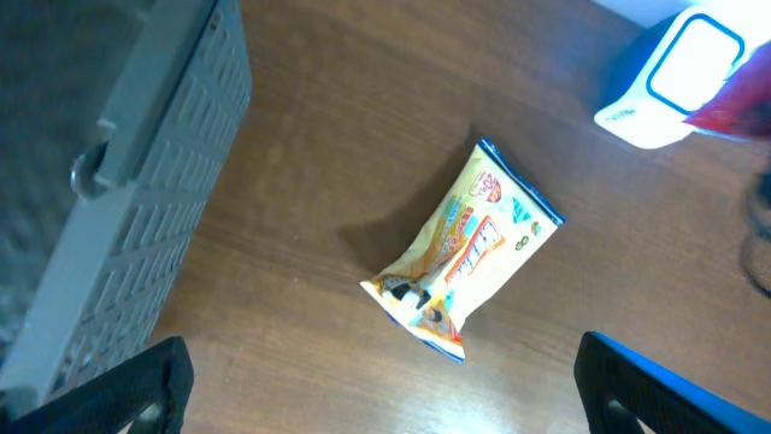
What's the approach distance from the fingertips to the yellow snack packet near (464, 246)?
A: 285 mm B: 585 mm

A

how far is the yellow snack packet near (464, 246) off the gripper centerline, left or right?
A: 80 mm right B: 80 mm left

A

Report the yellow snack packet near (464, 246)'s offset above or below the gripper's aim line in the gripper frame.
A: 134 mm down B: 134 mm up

A

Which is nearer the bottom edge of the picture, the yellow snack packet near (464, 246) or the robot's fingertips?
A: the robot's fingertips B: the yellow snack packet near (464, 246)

A

